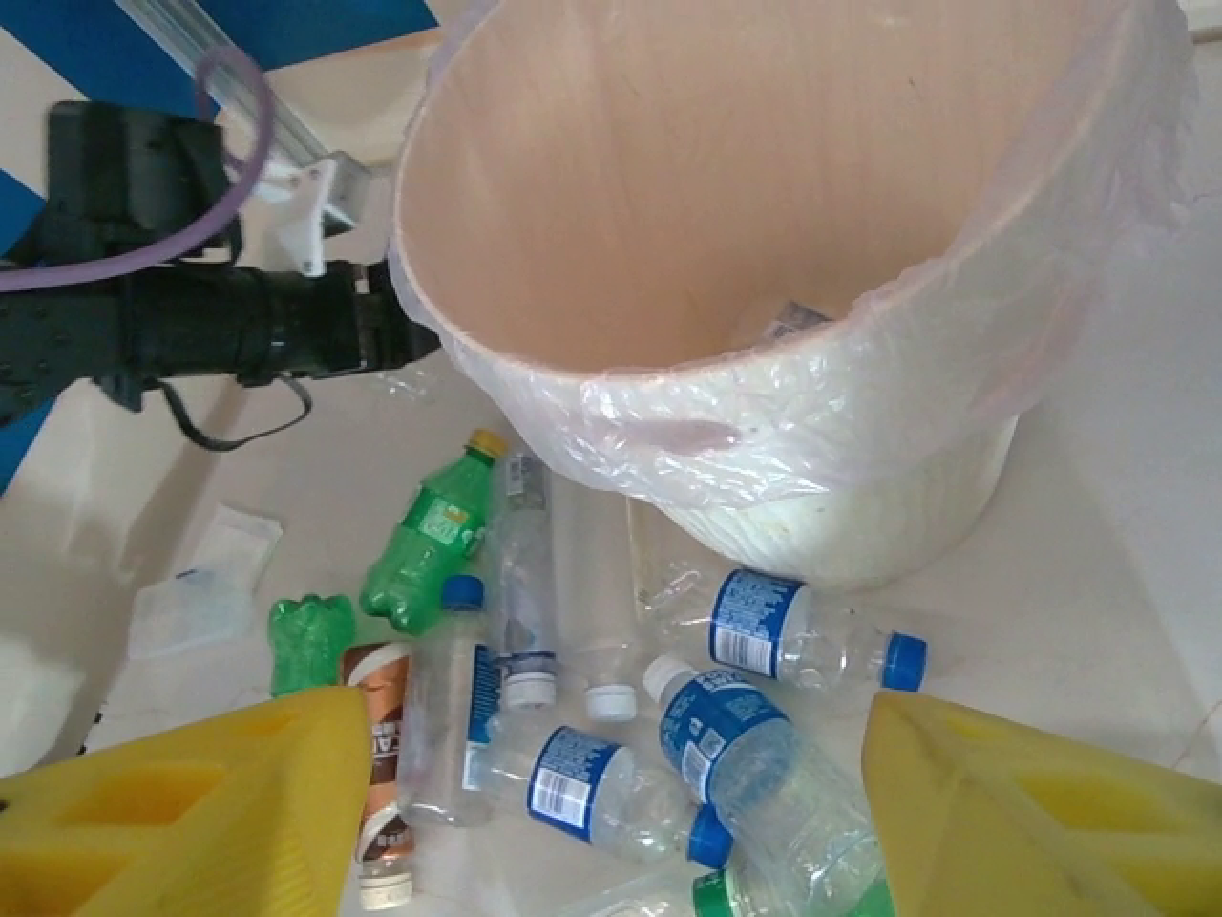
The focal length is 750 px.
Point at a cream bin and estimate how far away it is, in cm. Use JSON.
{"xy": [764, 247], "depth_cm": 48.8}
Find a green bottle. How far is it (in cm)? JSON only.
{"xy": [430, 545], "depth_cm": 53.9}
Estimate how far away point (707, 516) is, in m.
0.349
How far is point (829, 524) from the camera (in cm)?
33.1
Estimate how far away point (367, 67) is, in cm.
76.9
